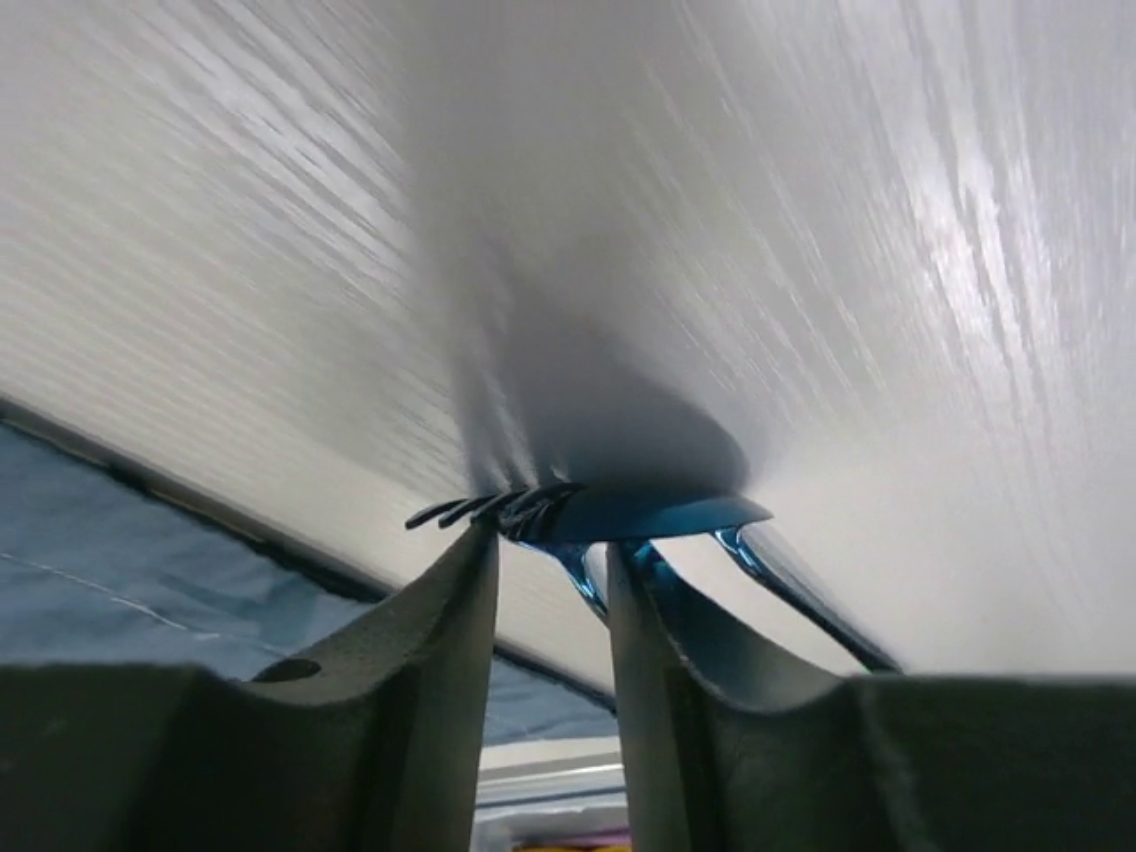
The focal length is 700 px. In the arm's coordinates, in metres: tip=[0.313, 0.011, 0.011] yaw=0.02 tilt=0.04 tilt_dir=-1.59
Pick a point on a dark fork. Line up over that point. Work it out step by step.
Dark fork: at (476, 513)
Spot straight below the gripper: (550, 526)
Error right in the picture ≈ -0.015 m
Error up in the picture ≈ 0.011 m
Picture right, in the arm's axes = (cos(yaw), sin(yaw)) = (cos(0.02), sin(0.02)) = (1.000, 0.020)
Picture up, in the arm's axes = (-sin(yaw), cos(yaw)) = (-0.020, 1.000)
Move = error right · picture right + error up · picture up = -0.015 · (1.000, 0.020) + 0.011 · (-0.020, 1.000) = (-0.015, 0.011) m
New position = tip + move = (0.313, 0.011) + (-0.015, 0.011) = (0.298, 0.022) m
Distance to move = √((-0.015)² + 0.011²) = 0.019 m
Lined up to begin with (within 0.02 m)? 0.019 < 0.02, so yes
